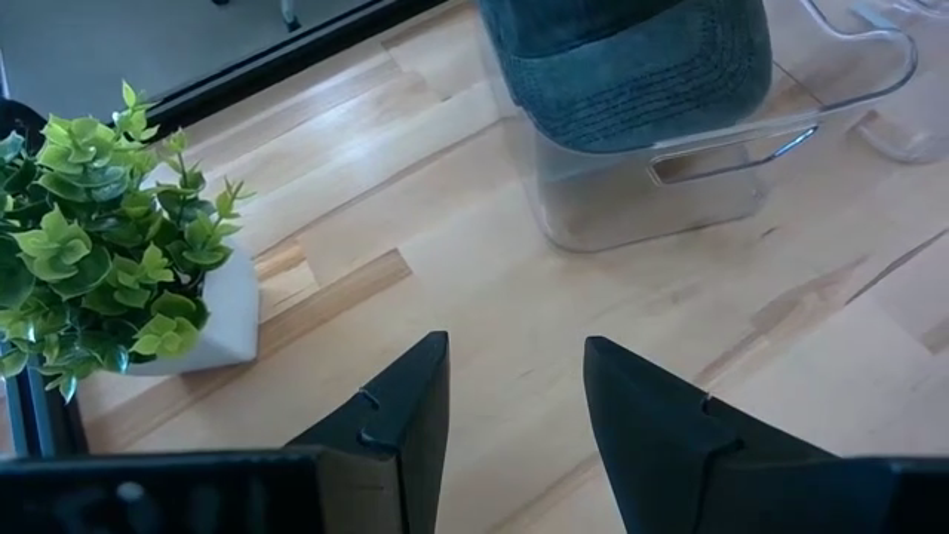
Question: Before grasping the cap at (625, 58), what lateral and vertical alignment move is needed? I need it in centimetres.
Answer: 6.3 cm right and 7.4 cm up to line up with the cap at (625, 58).

Question: what depth is the cap at (625, 58) at
I need it in centimetres.
Answer: It's 24.0 cm away.

